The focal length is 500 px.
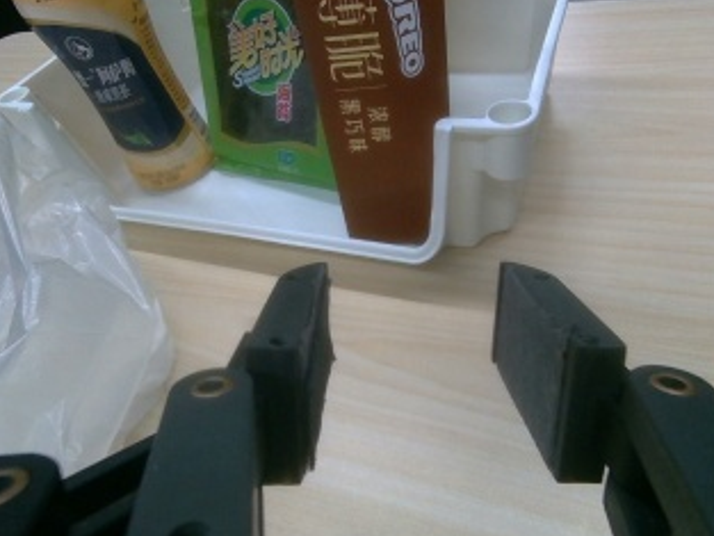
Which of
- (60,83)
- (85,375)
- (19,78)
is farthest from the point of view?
(19,78)

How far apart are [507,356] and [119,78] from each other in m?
0.271

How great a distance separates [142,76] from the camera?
282mm

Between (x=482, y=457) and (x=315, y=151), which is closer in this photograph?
(x=482, y=457)

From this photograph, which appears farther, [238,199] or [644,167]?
[238,199]

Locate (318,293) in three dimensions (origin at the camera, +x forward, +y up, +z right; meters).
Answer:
(0.093, -0.005, -0.007)

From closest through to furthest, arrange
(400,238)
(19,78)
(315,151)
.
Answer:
(400,238), (315,151), (19,78)

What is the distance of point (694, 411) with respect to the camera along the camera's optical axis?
6.0 centimetres

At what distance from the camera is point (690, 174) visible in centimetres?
25.1

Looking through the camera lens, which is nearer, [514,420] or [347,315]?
[514,420]

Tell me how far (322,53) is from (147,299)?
5.06 inches

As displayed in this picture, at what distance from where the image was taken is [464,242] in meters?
0.238

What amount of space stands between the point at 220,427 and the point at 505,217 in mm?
198

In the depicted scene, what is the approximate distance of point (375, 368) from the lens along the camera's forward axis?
21.6 cm

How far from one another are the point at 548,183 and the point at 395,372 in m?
0.138

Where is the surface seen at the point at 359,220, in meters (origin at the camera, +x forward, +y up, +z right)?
(0.241, 0.023, 0.001)

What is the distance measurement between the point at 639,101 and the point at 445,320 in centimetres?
19.6

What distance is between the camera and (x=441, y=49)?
0.183 meters

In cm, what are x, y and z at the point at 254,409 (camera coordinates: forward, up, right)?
(6.5, -1.9, -1.3)

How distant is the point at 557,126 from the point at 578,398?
26.3 cm

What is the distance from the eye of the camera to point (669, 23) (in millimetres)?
346

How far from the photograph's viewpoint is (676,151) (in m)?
0.263

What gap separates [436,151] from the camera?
0.187m
